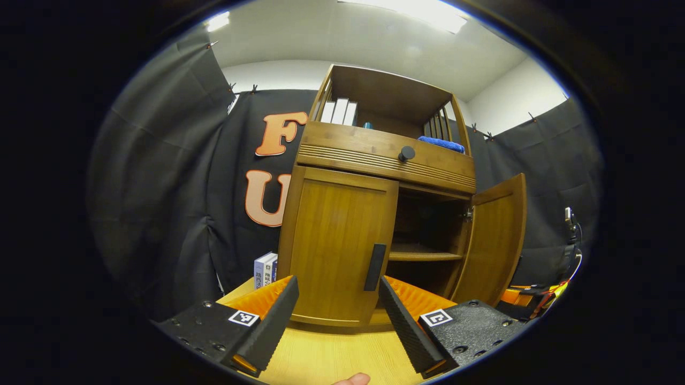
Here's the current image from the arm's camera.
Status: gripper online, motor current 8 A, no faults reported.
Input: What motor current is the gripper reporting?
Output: The gripper is reporting a motor current of 8 A.
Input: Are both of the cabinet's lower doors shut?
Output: No, one is open.
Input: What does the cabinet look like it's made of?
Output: It looks like it's made of wood.
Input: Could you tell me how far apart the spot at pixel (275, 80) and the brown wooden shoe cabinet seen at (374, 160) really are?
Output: approximately 159.7 centimeters
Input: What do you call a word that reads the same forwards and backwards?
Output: A word that reads the same both ways is called a palindrome.
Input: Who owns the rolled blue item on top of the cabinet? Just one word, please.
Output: Unknown
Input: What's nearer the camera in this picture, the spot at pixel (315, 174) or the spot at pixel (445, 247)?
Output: the spot at pixel (315, 174)
